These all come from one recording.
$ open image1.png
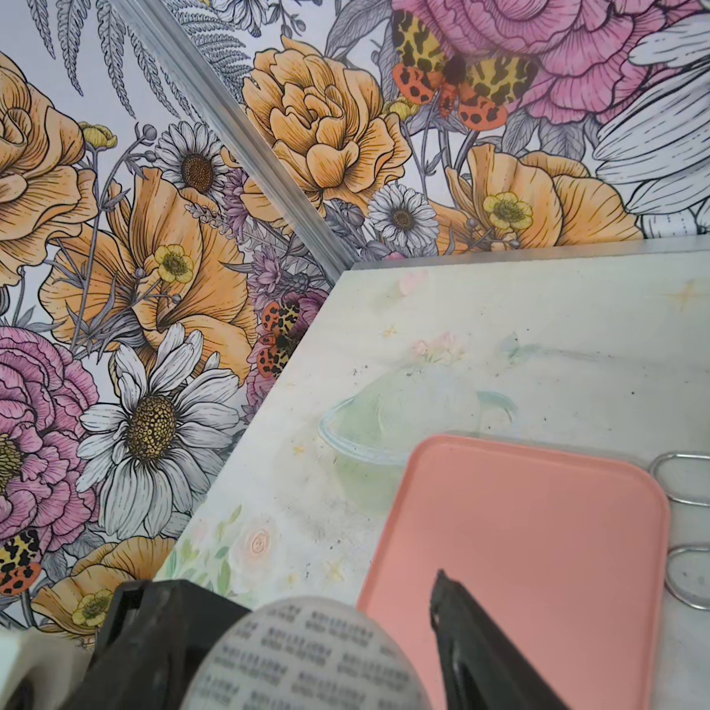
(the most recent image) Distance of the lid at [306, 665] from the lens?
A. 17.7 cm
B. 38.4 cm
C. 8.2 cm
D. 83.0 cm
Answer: C.
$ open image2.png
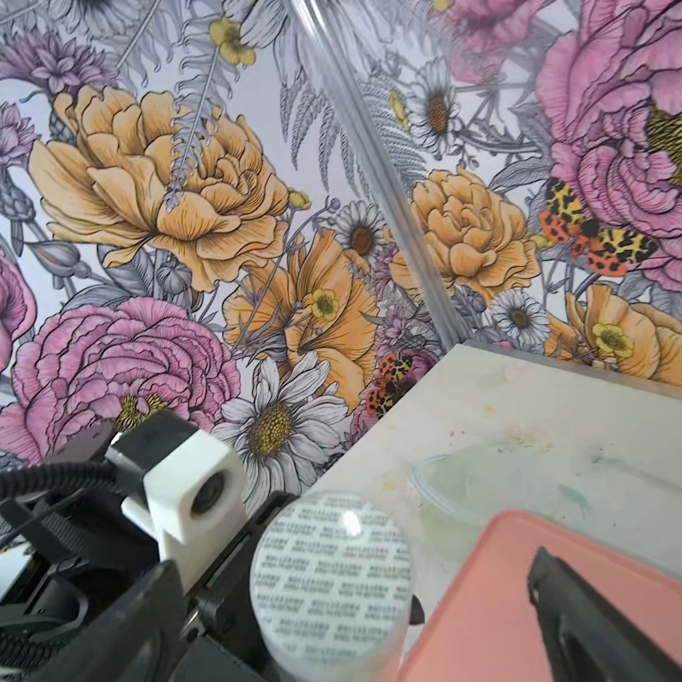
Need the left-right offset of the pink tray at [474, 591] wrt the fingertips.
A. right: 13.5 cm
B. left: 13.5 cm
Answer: A.
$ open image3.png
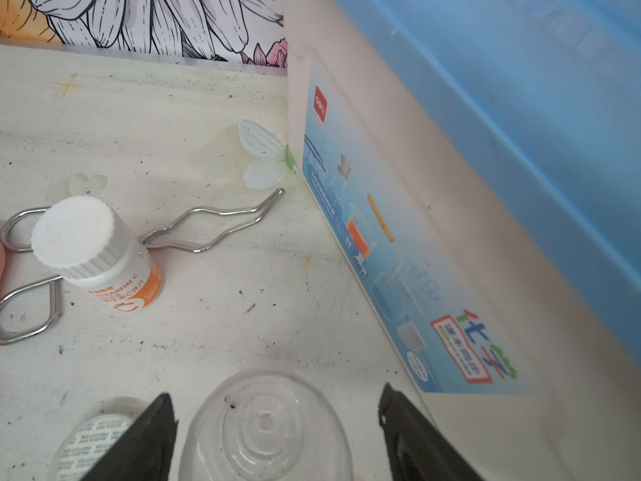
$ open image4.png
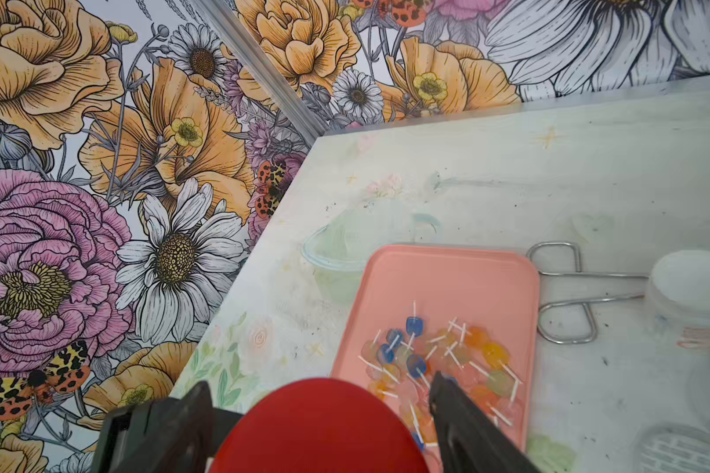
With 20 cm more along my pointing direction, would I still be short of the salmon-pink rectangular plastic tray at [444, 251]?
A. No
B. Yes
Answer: B.
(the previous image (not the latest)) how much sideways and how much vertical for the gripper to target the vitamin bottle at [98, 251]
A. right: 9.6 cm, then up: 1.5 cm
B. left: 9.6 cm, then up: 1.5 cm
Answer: B.
